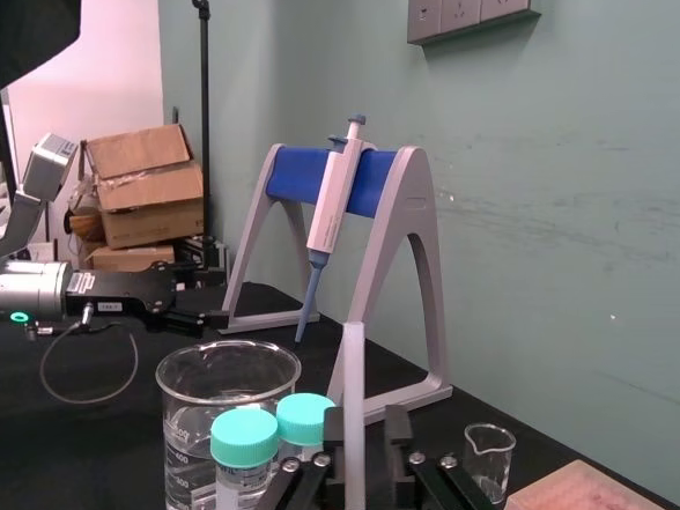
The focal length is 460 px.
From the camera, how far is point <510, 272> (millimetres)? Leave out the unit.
772

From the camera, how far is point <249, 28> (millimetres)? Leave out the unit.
1499

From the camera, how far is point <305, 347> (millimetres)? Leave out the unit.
631

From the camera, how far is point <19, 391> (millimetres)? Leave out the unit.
476

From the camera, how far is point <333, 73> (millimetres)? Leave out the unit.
1136

